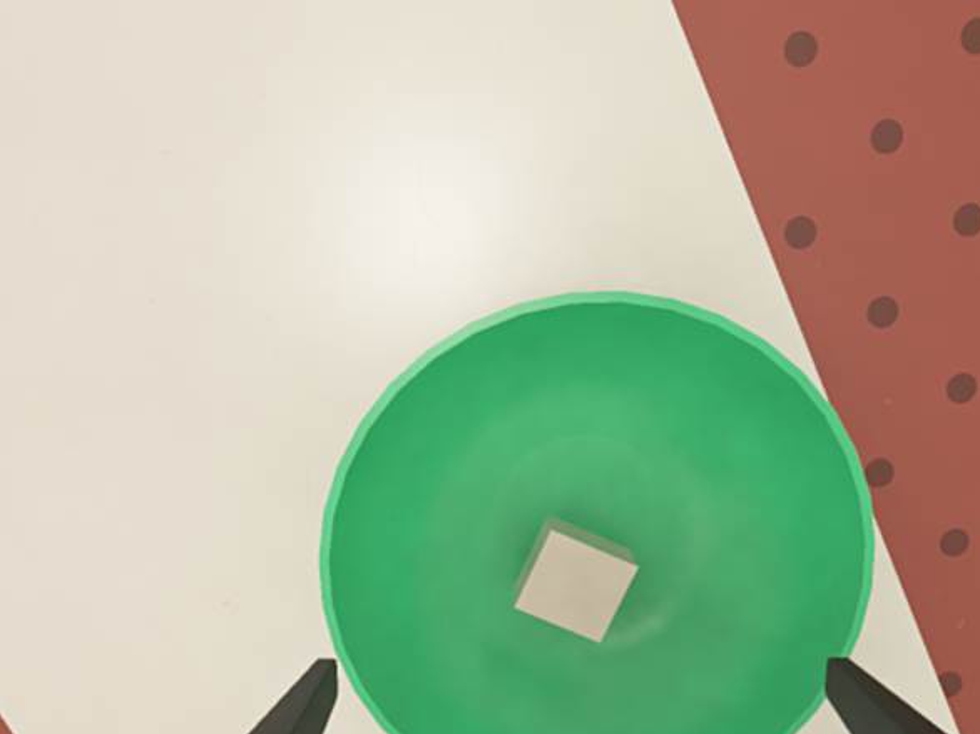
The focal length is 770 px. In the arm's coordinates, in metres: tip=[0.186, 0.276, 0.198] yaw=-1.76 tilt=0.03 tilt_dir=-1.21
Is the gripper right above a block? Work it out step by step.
Block: pixel (574, 579)
Going straight down, the gripper lands at: (542, 480)
Error right in the picture: about 0.010 m
Error up in the picture: about -0.029 m
Picture right, in the arm's axes = (cos(yaw), sin(yaw)) = (cos(-1.76), sin(-1.76)) = (-0.188, -0.982)
Picture up, in the arm's axes = (-sin(yaw), cos(yaw)) = (0.982, -0.188)
Move = error right * picture right + error up * picture up = 0.010 * (-0.188, -0.982) + (-0.029) * (0.982, -0.188) = (-0.030, -0.004) m
Goal = tip + move = (0.186, 0.276) + (-0.030, -0.004) = (0.156, 0.272) m
Length of the move = sqrt((-0.030)^2 + (-0.004)^2) = 0.030 m
Lined up (within 0.02 m)? 0.030 >= 0.02, so no
